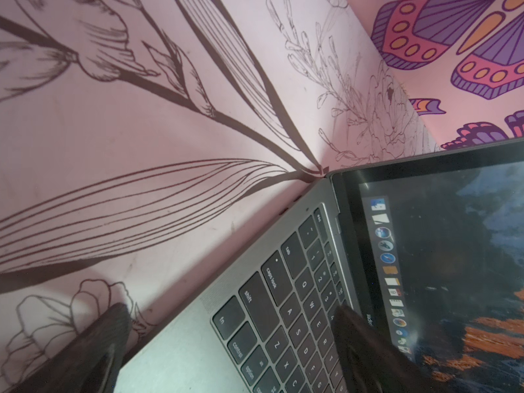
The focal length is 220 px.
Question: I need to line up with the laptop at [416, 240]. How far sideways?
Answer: right by 12.7 cm

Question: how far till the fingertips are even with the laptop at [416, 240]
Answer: 5.9 cm

